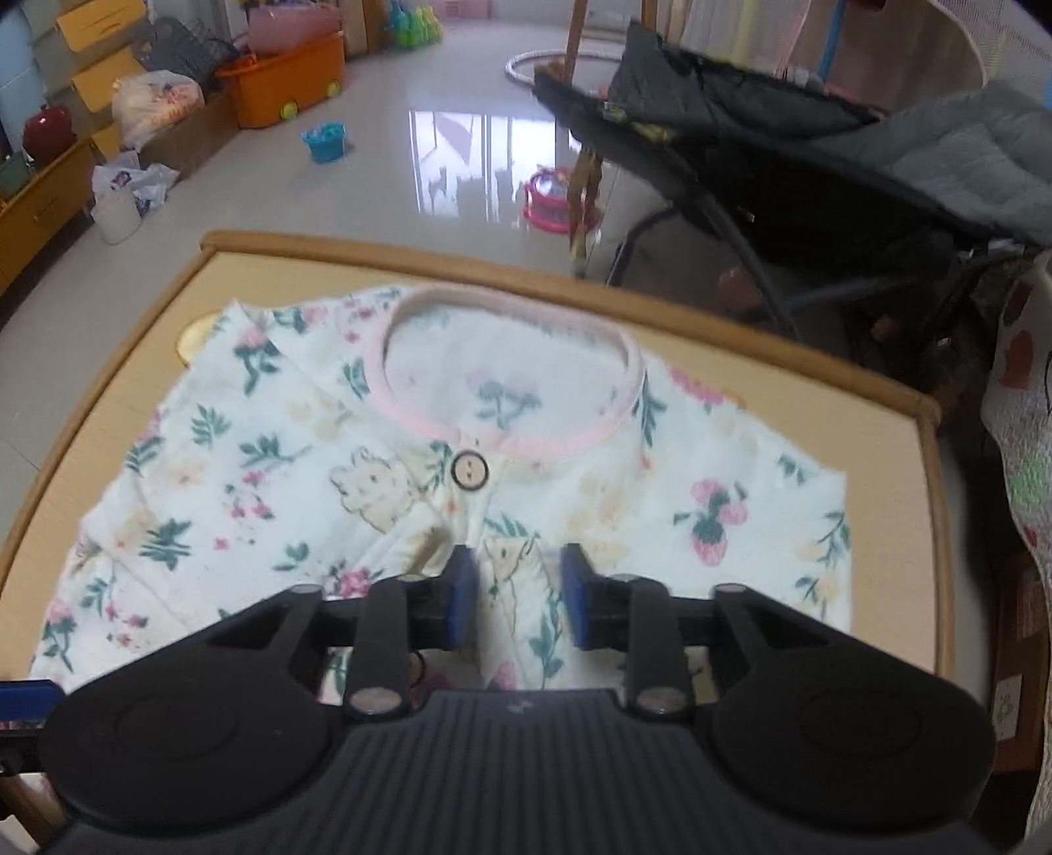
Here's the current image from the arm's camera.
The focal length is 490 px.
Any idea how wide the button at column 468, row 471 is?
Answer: Around 0.016 metres.
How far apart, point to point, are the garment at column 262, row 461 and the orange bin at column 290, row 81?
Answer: Around 1.981 metres.
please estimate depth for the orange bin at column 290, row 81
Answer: Around 1.350 metres.
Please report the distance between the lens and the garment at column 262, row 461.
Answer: Around 0.182 metres.
